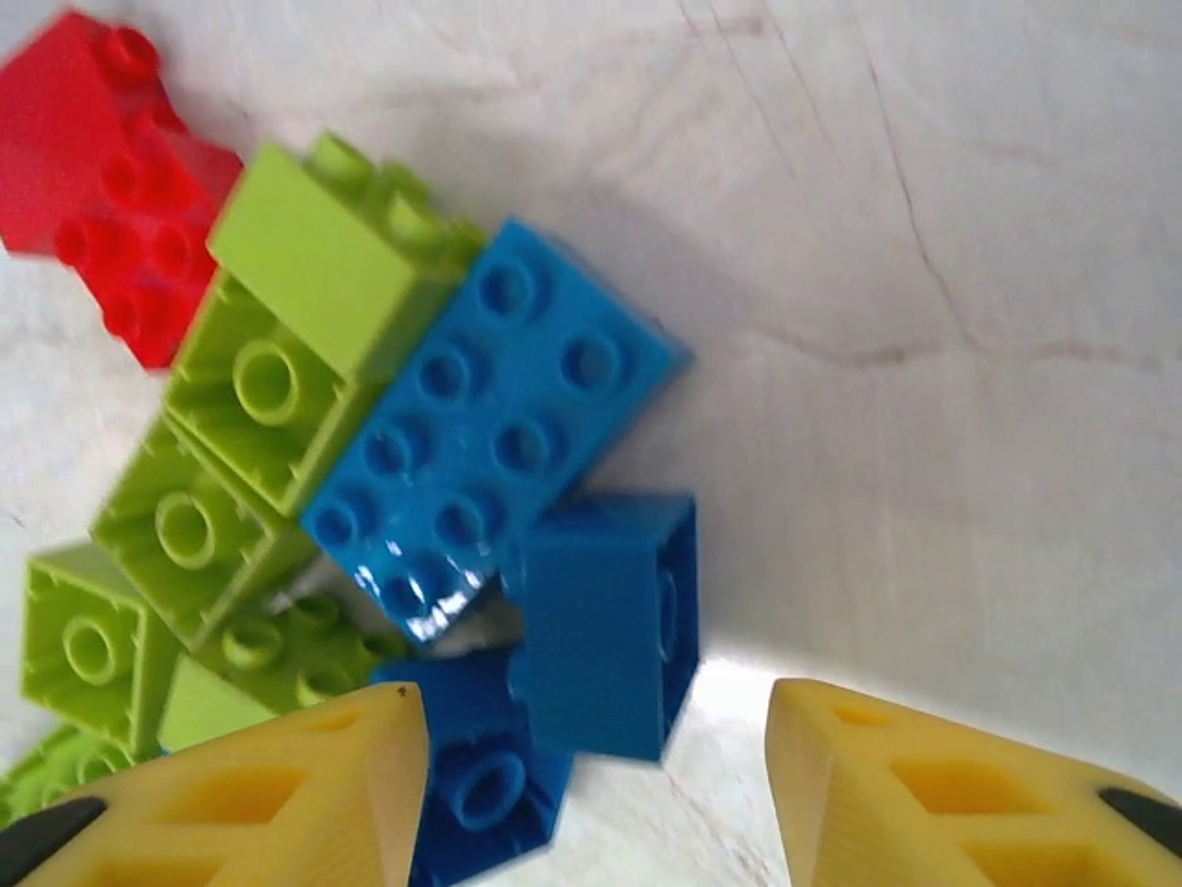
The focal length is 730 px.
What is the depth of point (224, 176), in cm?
13.1
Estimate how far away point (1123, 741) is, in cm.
10.6
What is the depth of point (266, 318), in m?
0.123
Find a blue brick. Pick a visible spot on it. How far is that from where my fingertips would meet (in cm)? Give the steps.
Where the fingertips would meet: pixel (593, 719), depth ~ 9.3 cm
Blue brick: pixel (536, 368), depth ~ 10.6 cm
Forward = object depth - fingertip depth = 10.6 - 9.3 = 1.3 cm
Right of the fingertips ~ -0.8 cm
Down from the fingertips ~ -4.6 cm
Straight-line distance = sqrt(forward**2 + right**2 + down**2) = sqrt(1.3**2 + (-0.8)**2 + (-4.6)**2) = 4.8 cm
